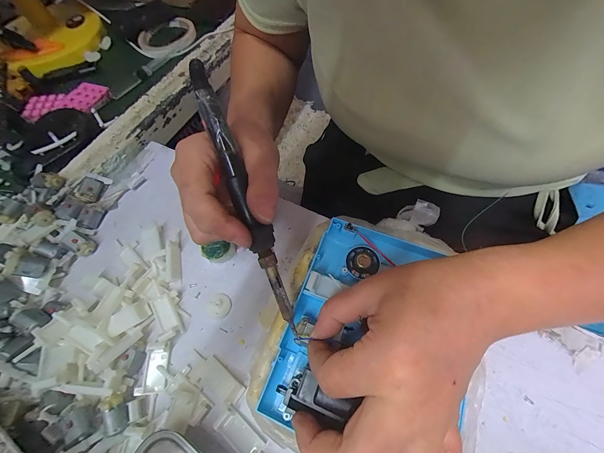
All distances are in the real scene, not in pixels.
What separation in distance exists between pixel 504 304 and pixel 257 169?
16.9cm

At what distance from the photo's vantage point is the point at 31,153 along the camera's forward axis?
1.070ft

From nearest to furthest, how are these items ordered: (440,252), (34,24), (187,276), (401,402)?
1. (401,402)
2. (440,252)
3. (187,276)
4. (34,24)

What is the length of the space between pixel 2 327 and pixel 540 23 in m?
0.443

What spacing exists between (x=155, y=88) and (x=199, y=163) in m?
0.310

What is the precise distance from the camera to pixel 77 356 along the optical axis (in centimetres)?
23.3

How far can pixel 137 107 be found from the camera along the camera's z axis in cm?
37.6

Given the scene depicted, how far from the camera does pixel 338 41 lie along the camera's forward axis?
0.727 ft

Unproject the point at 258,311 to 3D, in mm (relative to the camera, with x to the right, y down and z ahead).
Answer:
(-41, 82, 258)

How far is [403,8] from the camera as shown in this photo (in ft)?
0.566

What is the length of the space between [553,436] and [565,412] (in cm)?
2.2

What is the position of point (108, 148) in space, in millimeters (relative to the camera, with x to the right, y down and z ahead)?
(-245, -99, 341)

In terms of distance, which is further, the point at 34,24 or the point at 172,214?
the point at 34,24

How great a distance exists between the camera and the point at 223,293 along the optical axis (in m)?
0.268

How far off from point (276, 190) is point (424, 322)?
0.118 metres

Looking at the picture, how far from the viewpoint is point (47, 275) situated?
269 mm

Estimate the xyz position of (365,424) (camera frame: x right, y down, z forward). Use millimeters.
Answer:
(32, 99, 134)

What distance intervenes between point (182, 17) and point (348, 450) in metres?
0.652

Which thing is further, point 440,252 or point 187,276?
point 187,276

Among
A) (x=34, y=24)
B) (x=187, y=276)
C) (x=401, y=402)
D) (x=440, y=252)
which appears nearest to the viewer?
(x=401, y=402)

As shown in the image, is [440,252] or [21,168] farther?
[21,168]

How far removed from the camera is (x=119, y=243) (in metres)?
0.298

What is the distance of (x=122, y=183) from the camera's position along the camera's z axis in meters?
0.332
